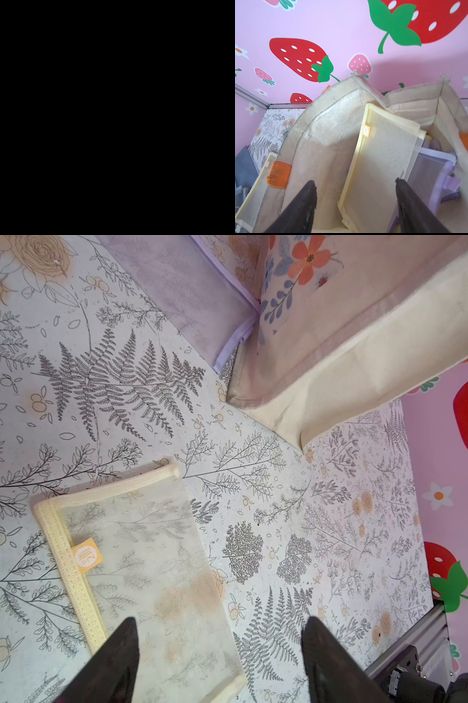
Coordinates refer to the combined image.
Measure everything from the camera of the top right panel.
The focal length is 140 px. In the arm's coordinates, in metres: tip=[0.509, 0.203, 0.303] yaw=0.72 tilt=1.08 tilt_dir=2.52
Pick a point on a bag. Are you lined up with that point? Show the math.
Bag: at (329, 123)
Going straight down, the gripper lands at: (393, 198)
Offset right in the picture ~ -0.114 m
Offset up in the picture ~ 0.131 m
Picture right, in the arm's axes = (cos(yaw), sin(yaw)) = (cos(0.72), sin(0.72)) = (0.752, 0.659)
Picture up, in the arm's axes = (-sin(yaw), cos(yaw)) = (-0.659, 0.752)
Move = offset right * picture right + offset up * picture up = -0.114 * (0.752, 0.659) + 0.131 * (-0.659, 0.752) = (-0.172, 0.023) m
Goal = tip + move = (0.509, 0.203) + (-0.172, 0.023) = (0.337, 0.226) m
Distance to move = sqrt((-0.172)**2 + 0.023**2) = 0.174 m
Lined up (within 0.02 m)? 0.174 >= 0.02, so no
